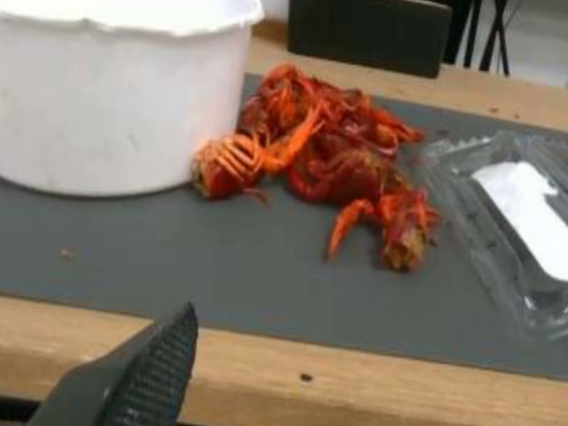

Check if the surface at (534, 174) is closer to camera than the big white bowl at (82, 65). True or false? false
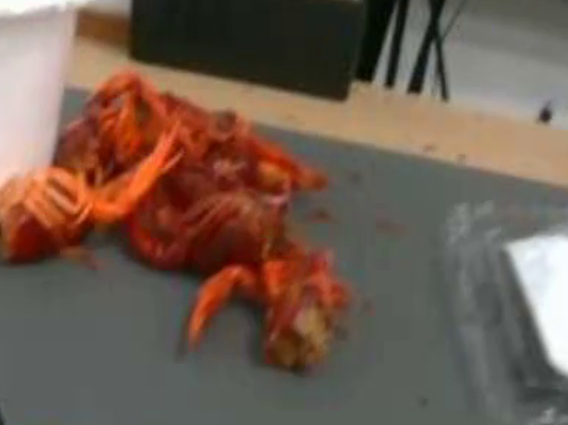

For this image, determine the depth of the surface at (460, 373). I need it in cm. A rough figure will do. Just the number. 33
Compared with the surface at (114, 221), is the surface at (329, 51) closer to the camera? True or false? false
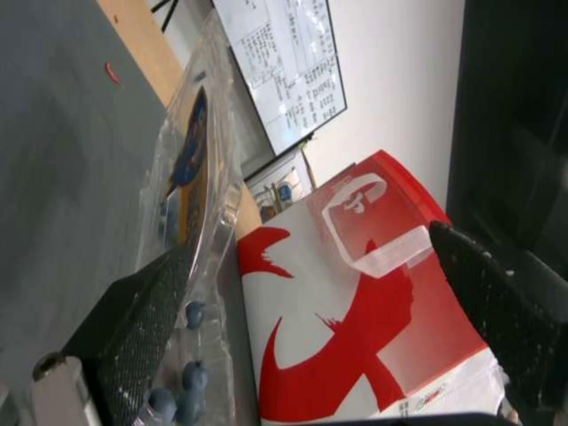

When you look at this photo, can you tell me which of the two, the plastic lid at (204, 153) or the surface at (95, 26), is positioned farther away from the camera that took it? surface at (95, 26)
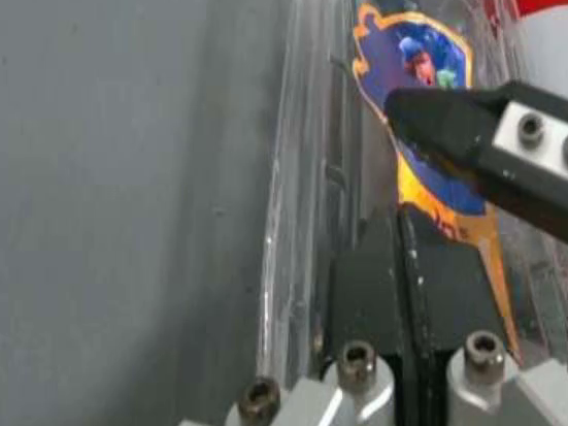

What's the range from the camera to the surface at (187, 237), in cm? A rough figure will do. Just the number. 12
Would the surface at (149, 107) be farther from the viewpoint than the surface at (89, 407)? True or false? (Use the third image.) true
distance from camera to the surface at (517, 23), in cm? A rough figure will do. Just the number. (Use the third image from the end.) 311
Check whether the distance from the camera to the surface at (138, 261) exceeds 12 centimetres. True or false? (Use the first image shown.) true
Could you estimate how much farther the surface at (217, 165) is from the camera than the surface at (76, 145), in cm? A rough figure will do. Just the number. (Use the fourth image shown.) 2
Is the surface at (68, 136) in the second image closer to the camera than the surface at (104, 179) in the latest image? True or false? false
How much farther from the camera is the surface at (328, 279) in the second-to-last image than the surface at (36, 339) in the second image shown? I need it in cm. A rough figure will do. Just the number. 10
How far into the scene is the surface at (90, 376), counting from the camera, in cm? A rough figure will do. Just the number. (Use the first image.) 9
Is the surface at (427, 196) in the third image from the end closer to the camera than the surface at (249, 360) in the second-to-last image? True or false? false
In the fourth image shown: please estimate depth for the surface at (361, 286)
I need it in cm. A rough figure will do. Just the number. 12
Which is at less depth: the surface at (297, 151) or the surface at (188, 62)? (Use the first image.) surface at (188, 62)
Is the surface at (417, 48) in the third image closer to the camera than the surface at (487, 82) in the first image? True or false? false
